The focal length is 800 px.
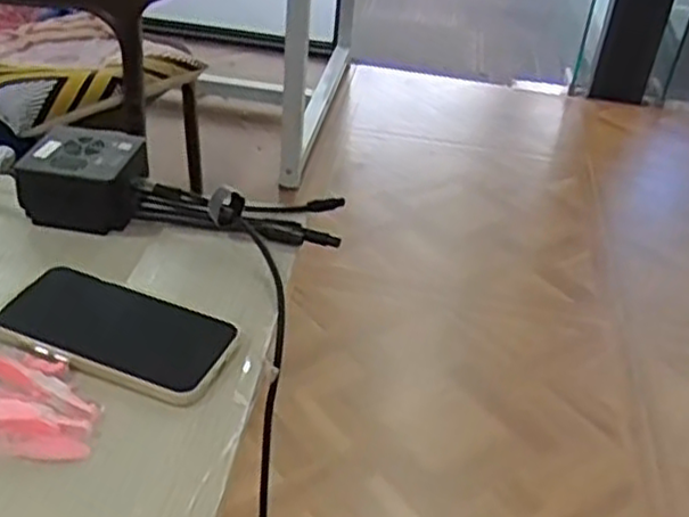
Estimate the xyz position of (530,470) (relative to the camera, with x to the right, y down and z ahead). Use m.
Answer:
(0.319, 0.365, 1.379)

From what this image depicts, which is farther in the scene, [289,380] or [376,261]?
[376,261]

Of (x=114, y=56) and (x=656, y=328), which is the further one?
(x=656, y=328)

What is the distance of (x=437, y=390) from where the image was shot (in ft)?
5.034

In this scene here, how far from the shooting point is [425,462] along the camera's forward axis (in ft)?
4.547

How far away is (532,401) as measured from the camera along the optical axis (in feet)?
4.900

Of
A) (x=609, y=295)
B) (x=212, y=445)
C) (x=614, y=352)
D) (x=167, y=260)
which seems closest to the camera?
(x=212, y=445)

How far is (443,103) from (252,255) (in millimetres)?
2136

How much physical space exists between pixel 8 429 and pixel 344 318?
126.1 cm

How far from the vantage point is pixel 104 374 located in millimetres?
464

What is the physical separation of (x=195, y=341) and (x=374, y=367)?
111.5cm

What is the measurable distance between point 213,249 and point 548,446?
3.289 ft

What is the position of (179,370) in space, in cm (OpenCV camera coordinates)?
(-9.6, 6.5, 46.4)

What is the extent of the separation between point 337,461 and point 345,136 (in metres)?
1.105

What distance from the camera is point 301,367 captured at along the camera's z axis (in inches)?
61.10

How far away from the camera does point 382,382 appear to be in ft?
5.051

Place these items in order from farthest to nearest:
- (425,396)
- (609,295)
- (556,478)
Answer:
(609,295) → (425,396) → (556,478)

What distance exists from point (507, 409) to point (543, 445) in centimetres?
9.7

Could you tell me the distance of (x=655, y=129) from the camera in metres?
2.670

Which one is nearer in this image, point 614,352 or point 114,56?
point 114,56

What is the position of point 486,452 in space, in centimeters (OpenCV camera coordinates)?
(25.1, 34.3, 141.5)

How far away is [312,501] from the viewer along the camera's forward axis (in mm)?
1280

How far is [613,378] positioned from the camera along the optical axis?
5.166ft
